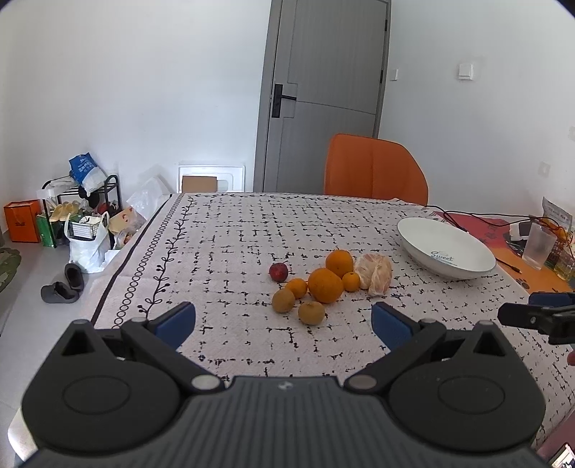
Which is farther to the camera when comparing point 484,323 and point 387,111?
point 387,111

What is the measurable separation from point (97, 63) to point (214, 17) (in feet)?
2.877

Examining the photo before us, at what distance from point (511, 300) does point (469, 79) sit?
1.148 meters

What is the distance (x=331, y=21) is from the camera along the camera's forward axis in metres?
1.381

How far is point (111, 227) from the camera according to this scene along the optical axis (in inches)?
57.65

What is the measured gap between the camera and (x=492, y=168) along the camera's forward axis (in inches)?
34.08

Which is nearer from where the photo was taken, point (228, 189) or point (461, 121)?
point (461, 121)

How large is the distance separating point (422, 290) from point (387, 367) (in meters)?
0.329

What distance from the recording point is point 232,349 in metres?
0.233

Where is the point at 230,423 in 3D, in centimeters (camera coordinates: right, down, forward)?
(-1.1, 3.8, 4.5)

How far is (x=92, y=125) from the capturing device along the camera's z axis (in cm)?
141.5

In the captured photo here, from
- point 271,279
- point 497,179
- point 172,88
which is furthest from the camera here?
point 172,88

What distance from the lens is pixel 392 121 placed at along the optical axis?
1621mm

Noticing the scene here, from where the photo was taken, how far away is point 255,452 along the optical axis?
38 millimetres

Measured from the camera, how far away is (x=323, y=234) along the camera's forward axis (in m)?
0.466

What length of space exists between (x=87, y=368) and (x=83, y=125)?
2.129 metres

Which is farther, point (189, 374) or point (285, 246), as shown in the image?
point (285, 246)

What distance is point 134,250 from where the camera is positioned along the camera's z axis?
0.362m

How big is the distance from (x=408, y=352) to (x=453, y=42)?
160.3 centimetres

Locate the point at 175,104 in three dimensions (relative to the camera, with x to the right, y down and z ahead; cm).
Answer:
(-72.8, -90.4, 150.7)

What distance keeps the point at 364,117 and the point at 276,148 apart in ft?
2.282

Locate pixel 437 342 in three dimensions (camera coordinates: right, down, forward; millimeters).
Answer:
(52, 35, 76)

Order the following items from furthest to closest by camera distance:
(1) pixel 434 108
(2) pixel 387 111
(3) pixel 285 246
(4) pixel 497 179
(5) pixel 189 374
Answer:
(2) pixel 387 111 > (1) pixel 434 108 > (4) pixel 497 179 > (3) pixel 285 246 > (5) pixel 189 374
